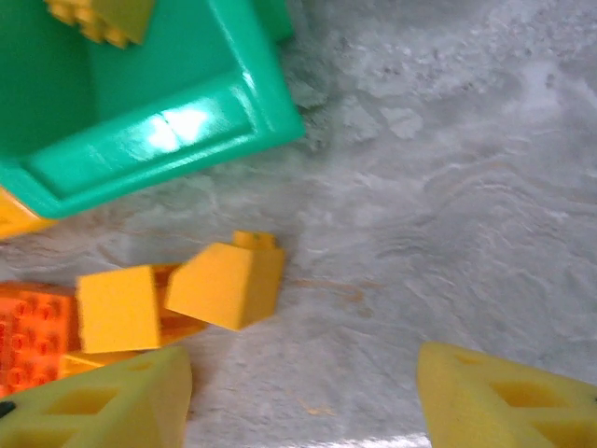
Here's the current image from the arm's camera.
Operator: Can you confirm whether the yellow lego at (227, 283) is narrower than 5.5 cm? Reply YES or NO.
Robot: YES
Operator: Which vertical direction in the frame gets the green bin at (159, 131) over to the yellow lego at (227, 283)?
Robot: Down
